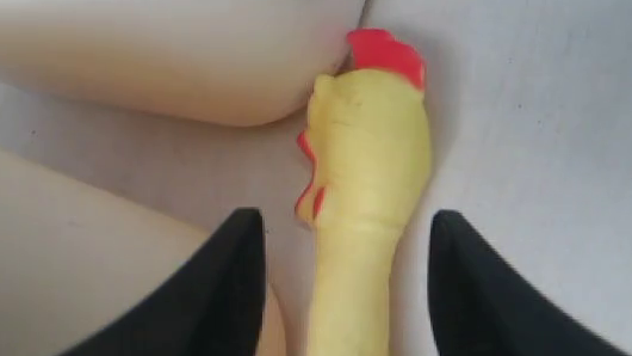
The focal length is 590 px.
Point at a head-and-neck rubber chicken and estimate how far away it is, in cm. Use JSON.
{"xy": [365, 139], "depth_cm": 18.4}
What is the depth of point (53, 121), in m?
0.30
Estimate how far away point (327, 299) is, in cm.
17.5
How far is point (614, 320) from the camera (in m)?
0.17
